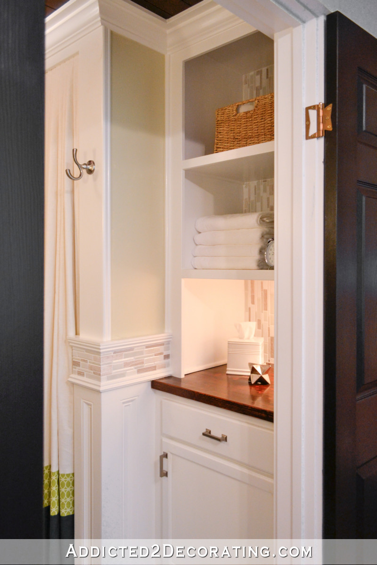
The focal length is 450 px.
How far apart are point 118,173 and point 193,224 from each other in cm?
36

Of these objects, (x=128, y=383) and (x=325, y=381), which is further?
(x=128, y=383)

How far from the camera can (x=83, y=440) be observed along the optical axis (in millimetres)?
1650

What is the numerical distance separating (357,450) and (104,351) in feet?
2.85

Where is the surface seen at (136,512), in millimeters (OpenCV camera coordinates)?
(-196, 867, 1680)

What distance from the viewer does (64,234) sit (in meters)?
1.79

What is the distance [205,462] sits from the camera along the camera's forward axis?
1562 mm

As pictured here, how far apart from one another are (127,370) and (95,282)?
1.13 ft

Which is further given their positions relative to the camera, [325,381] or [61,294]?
[61,294]

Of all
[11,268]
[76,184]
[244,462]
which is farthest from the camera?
[76,184]

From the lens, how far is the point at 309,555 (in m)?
1.04

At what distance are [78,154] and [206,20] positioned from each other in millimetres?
672

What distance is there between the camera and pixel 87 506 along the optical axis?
1637 millimetres

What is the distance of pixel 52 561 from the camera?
1.61 metres

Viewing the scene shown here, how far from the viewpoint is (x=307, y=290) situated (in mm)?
1060

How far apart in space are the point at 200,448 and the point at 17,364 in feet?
3.97

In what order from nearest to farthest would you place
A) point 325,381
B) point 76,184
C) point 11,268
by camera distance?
1. point 11,268
2. point 325,381
3. point 76,184

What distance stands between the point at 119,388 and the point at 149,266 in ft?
1.56

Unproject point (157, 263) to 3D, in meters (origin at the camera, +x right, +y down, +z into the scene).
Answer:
(-0.12, -0.08, 1.77)

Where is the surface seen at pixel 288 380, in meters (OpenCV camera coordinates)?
(0.24, 0.24, 1.09)

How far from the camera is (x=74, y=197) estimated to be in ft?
5.81

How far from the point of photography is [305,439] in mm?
1062
